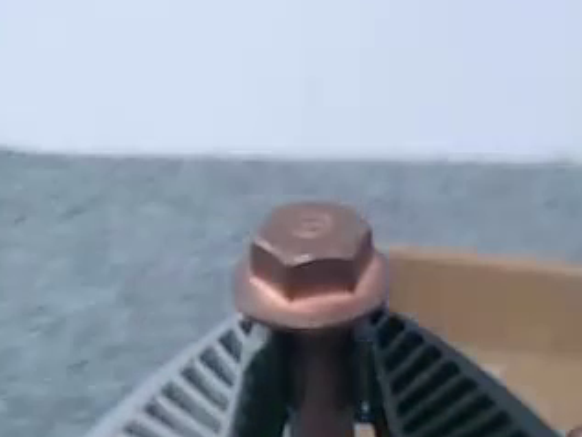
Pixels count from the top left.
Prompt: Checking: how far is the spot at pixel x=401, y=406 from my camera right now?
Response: Around 10.1 centimetres.

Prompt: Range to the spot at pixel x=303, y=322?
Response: Around 11.0 centimetres.

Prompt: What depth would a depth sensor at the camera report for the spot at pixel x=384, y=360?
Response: Around 10.8 centimetres.

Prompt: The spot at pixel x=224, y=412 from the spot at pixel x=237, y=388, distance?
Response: Around 0.5 centimetres.

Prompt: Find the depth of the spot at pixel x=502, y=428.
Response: Around 9.4 centimetres.

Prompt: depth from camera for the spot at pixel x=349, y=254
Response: Around 10.9 centimetres.

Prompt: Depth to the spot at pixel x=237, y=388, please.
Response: Around 10.5 centimetres.

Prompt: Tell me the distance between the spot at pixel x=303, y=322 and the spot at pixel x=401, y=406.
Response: Around 1.8 centimetres.

